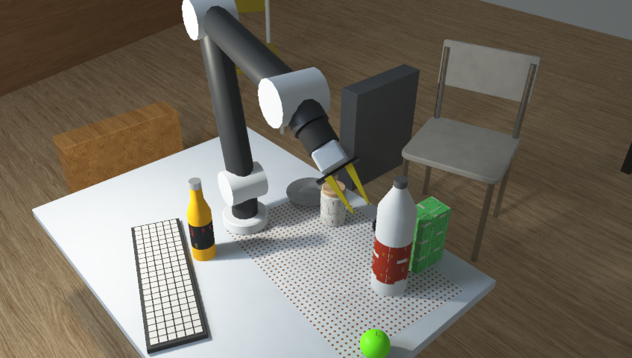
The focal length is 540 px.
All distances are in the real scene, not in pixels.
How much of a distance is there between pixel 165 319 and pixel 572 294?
1823 mm

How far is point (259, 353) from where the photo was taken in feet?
3.82

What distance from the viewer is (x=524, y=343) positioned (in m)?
2.11

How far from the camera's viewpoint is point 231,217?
1.49 metres

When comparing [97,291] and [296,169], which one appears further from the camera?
[296,169]

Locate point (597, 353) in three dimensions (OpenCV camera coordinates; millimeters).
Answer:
(1075, 665, 2080)

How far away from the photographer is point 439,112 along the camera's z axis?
8.670ft

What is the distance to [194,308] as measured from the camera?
1.25 m

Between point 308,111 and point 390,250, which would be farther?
point 390,250

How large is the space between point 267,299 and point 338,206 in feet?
1.08

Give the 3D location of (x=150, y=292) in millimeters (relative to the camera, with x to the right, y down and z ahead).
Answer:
(-392, 268, 1285)

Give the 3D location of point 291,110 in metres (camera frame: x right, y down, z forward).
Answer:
(-0.044, -0.124, 0.986)

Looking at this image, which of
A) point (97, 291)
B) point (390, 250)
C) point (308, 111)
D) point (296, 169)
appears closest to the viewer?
point (308, 111)

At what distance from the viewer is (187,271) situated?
4.409 ft

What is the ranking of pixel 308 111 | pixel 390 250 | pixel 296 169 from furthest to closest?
pixel 296 169 > pixel 390 250 > pixel 308 111

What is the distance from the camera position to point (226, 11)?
4.128 ft

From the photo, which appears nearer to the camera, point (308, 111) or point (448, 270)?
point (308, 111)

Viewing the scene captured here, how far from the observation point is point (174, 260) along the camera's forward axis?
1.38 metres

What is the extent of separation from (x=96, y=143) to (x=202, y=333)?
160.9 cm

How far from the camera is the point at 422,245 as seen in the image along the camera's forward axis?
1320 millimetres

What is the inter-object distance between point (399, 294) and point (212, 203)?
619 mm

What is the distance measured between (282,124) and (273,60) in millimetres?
151

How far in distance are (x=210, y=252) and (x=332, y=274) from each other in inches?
12.42
